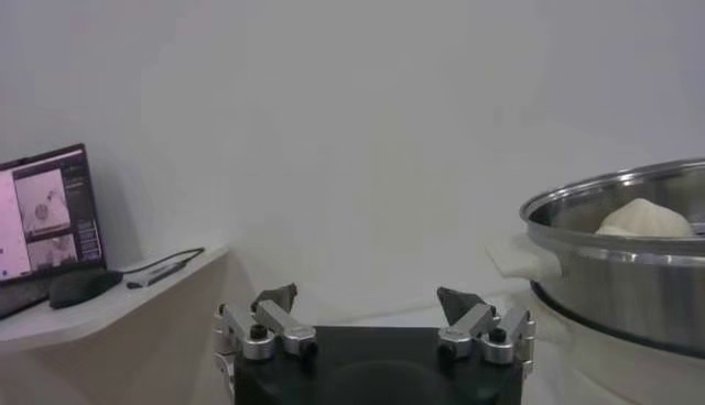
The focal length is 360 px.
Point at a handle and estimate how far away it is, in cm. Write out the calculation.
Location: (522, 261)
Edges: (490, 257), (556, 257)
Apparent size = 556 - 490 = 66 px
Actual size ≈ 5.3 cm
Depth = focal length · actual size / apparent size = 360 · 5.3 / 66 = 28.9 cm
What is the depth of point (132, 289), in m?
0.510
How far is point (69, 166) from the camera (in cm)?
70.4
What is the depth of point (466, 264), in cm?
67.7
